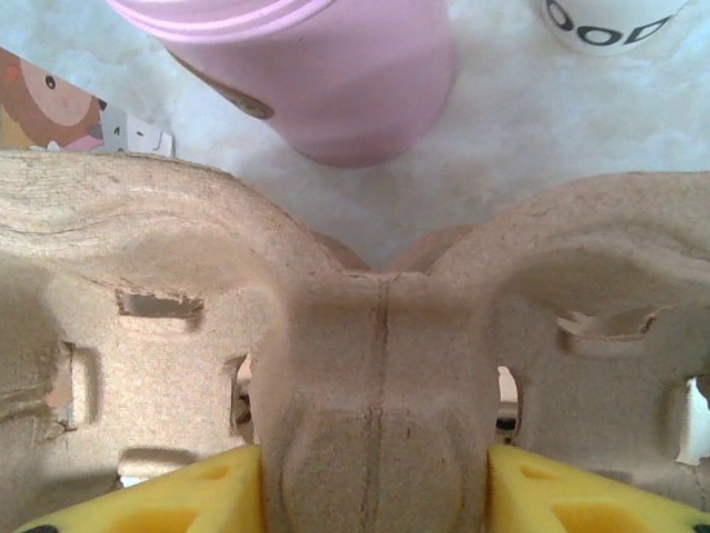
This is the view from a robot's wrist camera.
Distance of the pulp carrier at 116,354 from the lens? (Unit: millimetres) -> about 121 millimetres
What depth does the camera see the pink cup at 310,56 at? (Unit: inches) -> about 6.1 inches
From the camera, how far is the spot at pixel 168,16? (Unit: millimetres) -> about 129 millimetres
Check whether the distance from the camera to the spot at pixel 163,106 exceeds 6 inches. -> yes
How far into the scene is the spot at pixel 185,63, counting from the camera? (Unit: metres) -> about 0.172 metres
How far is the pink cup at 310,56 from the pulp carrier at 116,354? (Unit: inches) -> about 3.9 inches
